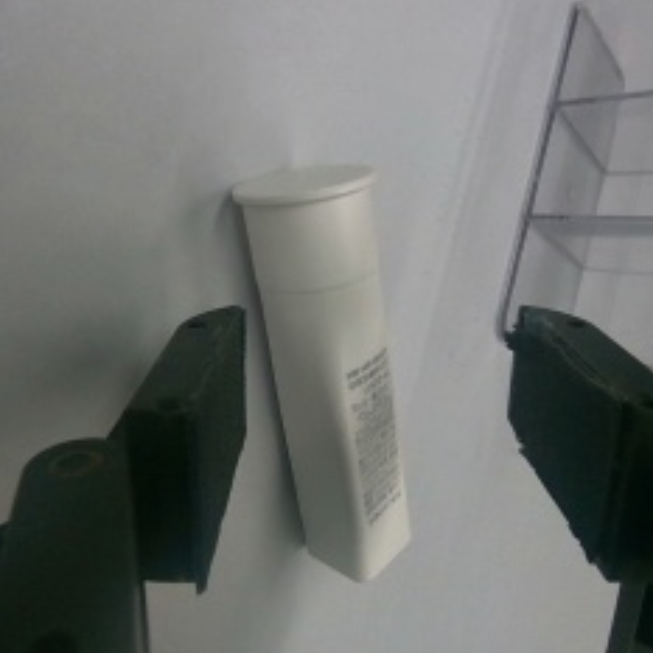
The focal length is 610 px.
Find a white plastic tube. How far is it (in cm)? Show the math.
Position in the image: (334, 362)
Edge pixels: (276, 380), (391, 368)
Apparent size = sqrt((391 - 276)^2 + (380 - 368)^2) = 116 px
True size ≈ 2.4 cm
Depth = focal length * true size / apparent size = 610 * 2.4 / 116 = 12.6 cm
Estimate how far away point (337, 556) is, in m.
0.137
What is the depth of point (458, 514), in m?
0.203
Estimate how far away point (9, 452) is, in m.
0.096
